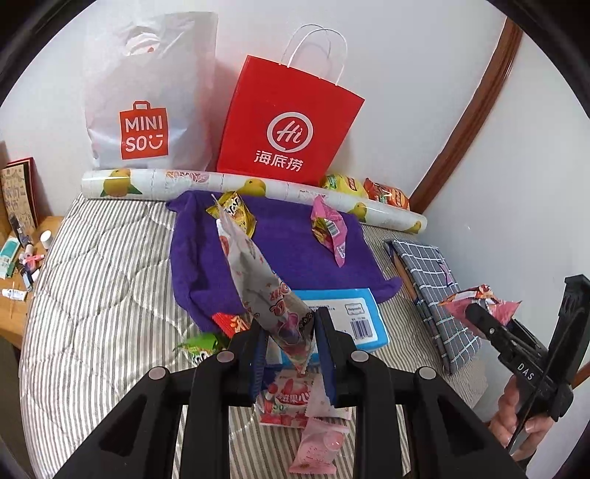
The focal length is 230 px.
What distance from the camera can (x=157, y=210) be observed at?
34.1 cm

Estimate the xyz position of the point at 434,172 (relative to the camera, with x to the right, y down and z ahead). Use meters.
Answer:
(0.509, -0.295, 0.649)

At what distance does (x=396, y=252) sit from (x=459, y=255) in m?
0.34

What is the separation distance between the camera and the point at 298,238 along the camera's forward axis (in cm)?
42.0

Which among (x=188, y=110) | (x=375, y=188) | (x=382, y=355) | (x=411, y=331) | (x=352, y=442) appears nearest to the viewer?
(x=352, y=442)

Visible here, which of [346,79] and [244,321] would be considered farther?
[346,79]

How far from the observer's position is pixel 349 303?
0.28 m

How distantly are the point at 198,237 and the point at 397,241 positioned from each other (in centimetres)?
43.3

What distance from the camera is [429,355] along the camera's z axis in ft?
1.15

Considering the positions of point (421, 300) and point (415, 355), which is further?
point (421, 300)

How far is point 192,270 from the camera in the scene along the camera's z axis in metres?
0.26

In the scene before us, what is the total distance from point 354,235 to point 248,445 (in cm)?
41.1

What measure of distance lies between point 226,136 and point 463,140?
74.8cm

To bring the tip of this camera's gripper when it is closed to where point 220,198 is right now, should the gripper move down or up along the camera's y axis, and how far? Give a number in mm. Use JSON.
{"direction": "up", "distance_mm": 126}

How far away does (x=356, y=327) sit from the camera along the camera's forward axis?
264mm

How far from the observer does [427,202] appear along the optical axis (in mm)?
721

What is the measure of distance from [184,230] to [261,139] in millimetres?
215

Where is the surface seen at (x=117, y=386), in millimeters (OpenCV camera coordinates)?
(-190, 142, 159)

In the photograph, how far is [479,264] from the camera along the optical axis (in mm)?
536

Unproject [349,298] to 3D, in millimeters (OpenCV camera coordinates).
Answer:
(76, 56, 290)

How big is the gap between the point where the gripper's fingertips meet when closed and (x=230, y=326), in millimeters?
113

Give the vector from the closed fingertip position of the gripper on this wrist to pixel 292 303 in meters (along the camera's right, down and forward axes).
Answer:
(0.001, -0.013, -0.028)

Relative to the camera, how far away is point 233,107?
30.8 cm

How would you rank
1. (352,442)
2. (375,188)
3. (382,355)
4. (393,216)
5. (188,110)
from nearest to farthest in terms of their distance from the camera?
(352,442) < (188,110) < (382,355) < (393,216) < (375,188)

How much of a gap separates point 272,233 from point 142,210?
242 mm

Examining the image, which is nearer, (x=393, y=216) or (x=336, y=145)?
(x=336, y=145)

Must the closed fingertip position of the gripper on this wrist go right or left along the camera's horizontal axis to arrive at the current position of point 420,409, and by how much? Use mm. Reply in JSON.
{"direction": "right", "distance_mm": 39}
